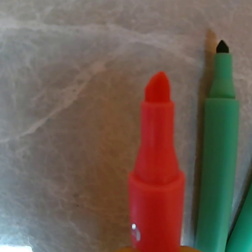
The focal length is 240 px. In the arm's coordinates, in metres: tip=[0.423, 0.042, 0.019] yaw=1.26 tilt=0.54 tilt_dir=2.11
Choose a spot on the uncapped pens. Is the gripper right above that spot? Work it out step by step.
Uncapped pens: pixel (219, 166)
Going straight down, the gripper lands at: (145, 237)
Gap right in the image ≈ 0.029 m
Gap up in the image ≈ 0.034 m
Image right, in the arm's axes = (cos(yaw), sin(yaw)) = (cos(1.26), sin(1.26)) = (0.306, 0.952)
Image up, in the arm's axes = (-sin(yaw), cos(yaw)) = (-0.952, 0.306)
Move = gap right × image right + gap up × image up = 0.029 × (0.306, 0.952) + 0.034 × (-0.952, 0.306) = (-0.023, 0.038) m
New position = tip + move = (0.423, 0.042) + (-0.023, 0.038) = (0.400, 0.080) m
Distance to move = √((-0.023)² + 0.038²) = 0.044 m
Lined up (within 0.02 m)? 0.044 ≥ 0.02, so no
